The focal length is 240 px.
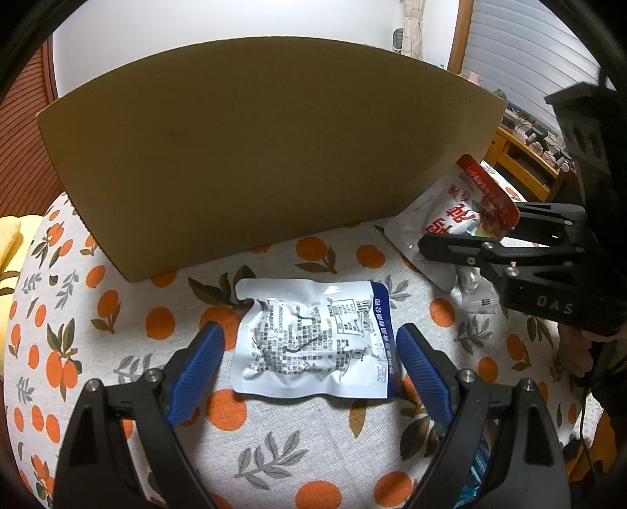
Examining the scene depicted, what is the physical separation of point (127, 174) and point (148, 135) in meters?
0.021

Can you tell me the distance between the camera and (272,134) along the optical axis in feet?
0.313

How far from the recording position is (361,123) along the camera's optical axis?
10.6 cm

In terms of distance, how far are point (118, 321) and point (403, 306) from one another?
179 mm

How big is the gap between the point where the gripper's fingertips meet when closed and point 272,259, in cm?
4.8

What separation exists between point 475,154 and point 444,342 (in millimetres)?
160

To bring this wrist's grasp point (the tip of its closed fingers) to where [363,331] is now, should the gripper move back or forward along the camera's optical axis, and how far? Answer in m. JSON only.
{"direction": "back", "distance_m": 0.019}

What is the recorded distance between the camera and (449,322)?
13.2 cm

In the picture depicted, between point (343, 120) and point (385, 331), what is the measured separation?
0.363 feet

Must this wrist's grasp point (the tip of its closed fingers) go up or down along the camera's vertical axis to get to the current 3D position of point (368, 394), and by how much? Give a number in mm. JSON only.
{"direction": "down", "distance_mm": 26}

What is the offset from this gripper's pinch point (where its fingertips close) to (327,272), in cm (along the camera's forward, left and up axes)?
(1.8, -1.0, 2.7)

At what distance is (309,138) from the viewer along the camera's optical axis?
0.104m

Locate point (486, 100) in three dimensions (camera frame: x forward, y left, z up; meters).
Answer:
(0.111, -0.127, 0.116)

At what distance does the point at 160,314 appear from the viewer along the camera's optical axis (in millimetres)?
119

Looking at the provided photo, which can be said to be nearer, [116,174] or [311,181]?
[116,174]

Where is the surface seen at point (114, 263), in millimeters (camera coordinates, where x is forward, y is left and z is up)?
(110, 120, -2)

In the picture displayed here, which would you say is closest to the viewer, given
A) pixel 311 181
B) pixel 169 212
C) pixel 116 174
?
pixel 116 174

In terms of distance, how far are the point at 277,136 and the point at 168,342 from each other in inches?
4.70

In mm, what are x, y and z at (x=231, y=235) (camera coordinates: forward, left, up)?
(136, 47, 14)

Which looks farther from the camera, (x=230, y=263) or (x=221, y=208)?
(x=230, y=263)

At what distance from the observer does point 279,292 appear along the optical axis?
0.385 ft

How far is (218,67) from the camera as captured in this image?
6.1cm

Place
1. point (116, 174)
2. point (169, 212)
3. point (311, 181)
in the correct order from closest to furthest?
point (116, 174), point (169, 212), point (311, 181)

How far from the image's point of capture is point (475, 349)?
0.120 metres

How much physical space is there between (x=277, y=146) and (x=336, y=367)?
0.341 ft

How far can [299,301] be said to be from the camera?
0.116 meters
